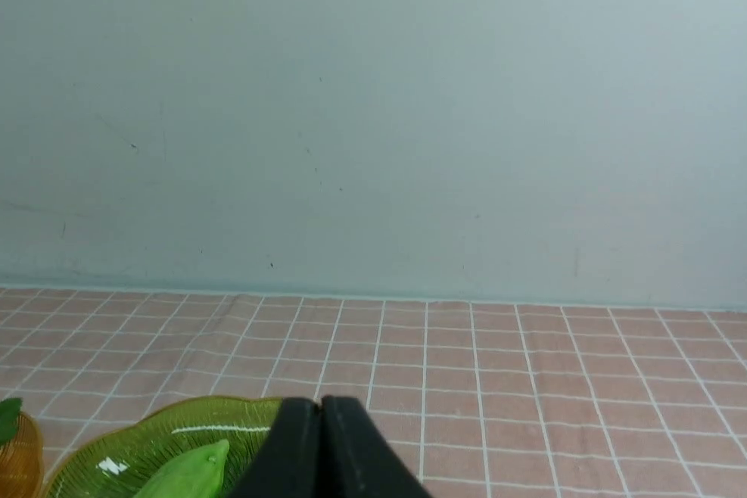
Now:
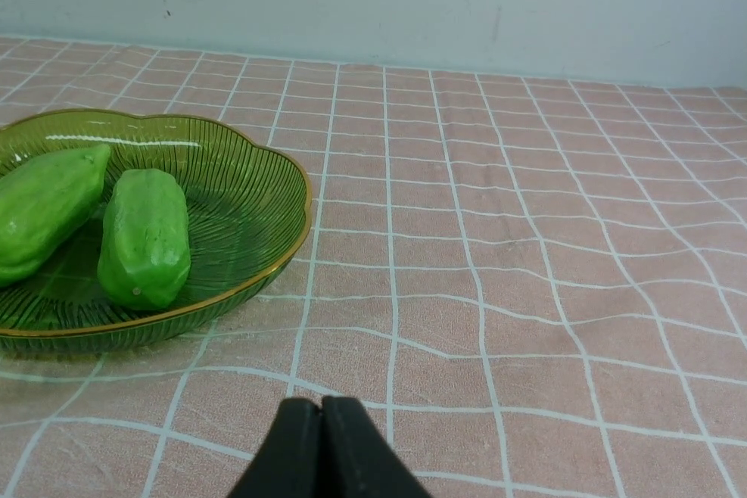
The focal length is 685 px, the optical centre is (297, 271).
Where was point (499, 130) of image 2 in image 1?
[590, 379]
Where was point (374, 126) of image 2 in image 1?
[466, 378]
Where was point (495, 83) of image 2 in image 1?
[581, 316]
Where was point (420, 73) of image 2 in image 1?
[506, 309]
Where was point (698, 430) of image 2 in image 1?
out of view
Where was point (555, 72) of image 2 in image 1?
[641, 301]
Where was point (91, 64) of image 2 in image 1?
[205, 319]
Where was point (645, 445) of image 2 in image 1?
out of view
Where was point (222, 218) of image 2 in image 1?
out of view
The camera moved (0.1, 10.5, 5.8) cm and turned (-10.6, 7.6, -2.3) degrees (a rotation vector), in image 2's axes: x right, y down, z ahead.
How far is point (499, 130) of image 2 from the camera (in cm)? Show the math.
In image 1: (590, 379)
Lens distortion: small
With the camera's turn undone = (590, 379) rotated by (10.6, -7.6, 2.3) degrees = (483, 258)
Parallax in y = 258 - 130 = 128 px
Pixels from centre = 258 - 271 = -13 px
Depth = (focal length · move down - pixels from centre · move ahead) / parallax = (685 · 10.5 - (-13) · 5.8) / 128 = (7192.5 - (-75.4)) / 128 = 7267.9 / 128 = 56.8 cm
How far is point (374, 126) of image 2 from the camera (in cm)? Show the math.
In image 1: (466, 378)
Lens distortion: small
With the camera's turn undone = (466, 378) rotated by (10.6, -7.6, 2.3) degrees = (369, 254)
Parallax in y = 254 - 126 = 128 px
Pixels from centre = 254 - 271 = -17 px
Depth = (focal length · move down - pixels from centre · move ahead) / parallax = (685 · 10.5 - (-17) · 5.8) / 128 = (7192.5 - (-98.6)) / 128 = 7291.1 / 128 = 57.0 cm
